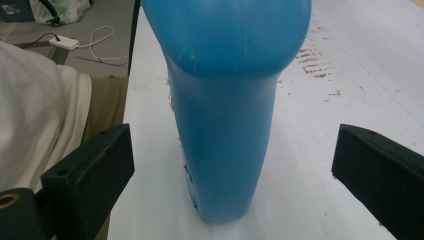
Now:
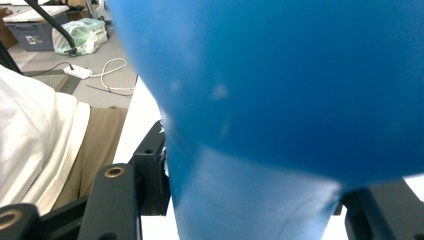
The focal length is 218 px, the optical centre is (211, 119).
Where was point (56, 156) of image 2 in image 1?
[69, 121]
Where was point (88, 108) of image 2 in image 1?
[89, 78]
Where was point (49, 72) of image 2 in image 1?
[34, 44]
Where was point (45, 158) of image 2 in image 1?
[61, 123]
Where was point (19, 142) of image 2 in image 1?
[38, 109]
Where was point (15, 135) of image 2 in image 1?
[34, 103]
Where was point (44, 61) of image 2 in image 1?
[27, 32]
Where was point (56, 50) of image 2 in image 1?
[37, 20]
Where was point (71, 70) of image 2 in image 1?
[57, 41]
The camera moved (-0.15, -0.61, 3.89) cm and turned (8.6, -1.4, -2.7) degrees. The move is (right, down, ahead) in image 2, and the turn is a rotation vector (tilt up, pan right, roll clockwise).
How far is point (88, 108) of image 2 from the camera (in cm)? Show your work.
In image 1: (89, 78)
Lens distortion: small
With the camera's turn undone = (89, 78) rotated by (-8.6, 1.4, 2.7) degrees = (99, 106)
Shift in x = 99 - 88 = 11 px
Pixels from centre = 99 - 211 = -112 px
Depth = (focal length × move right - pixels from centre × move ahead) / shift = (218 × (-0.15) - (-112) × 3.89) / 11 = (-32.7 - (-435.68)) / 11 = 402.98 / 11 = 36.6 cm
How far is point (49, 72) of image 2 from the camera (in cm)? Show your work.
In image 1: (34, 44)
Lens distortion: small
With the camera's turn undone = (34, 44) rotated by (-8.6, 1.4, 2.7) degrees = (52, 73)
Shift in x = 52 - 49 = 3 px, too small to triangulate
Depth by eye ≈ 147.7 cm
